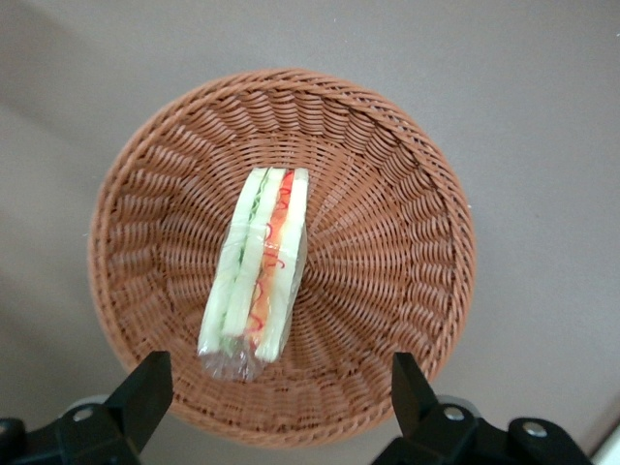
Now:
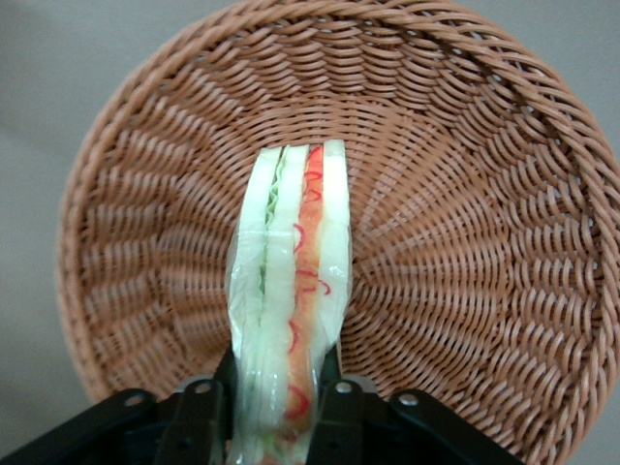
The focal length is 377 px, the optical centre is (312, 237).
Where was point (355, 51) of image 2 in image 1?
[318, 112]
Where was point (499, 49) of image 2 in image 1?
[408, 129]
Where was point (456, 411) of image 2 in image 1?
[364, 362]
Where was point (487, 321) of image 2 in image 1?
[390, 302]
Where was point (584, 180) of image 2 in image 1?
[449, 218]
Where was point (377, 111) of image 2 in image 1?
[330, 151]
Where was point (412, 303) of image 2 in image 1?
[340, 285]
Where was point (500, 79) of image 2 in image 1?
[406, 148]
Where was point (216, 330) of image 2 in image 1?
[199, 293]
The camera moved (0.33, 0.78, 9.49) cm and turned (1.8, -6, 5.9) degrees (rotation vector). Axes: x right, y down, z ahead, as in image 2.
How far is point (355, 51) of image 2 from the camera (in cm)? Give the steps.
Match in image 1: (318, 112)
Lens distortion: small
Without the rotation = (318, 112) rotated by (-1.8, 6, -5.9) degrees = (345, 122)
Disparity in y = 122 - 51 = 71 px
Pixels from centre = 122 - 237 = -115 px
Depth = (focal length * move down - pixels from centre * move ahead) / disparity = (377 * 0.78 - (-115) * 9.49) / 71 = (294.06 - (-1091.35)) / 71 = 1385.41 / 71 = 19.5 cm
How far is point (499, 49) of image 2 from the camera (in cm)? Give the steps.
Match in image 1: (408, 129)
Lens distortion: small
Without the rotation = (408, 129) rotated by (-1.8, 6, -5.9) degrees = (439, 127)
Disparity in y = 127 - 49 = 78 px
Pixels from centre = 127 - 237 = -110 px
Depth = (focal length * move down - pixels from centre * move ahead) / disparity = (377 * 0.78 - (-110) * 9.49) / 78 = (294.06 - (-1043.9)) / 78 = 1337.96 / 78 = 17.2 cm
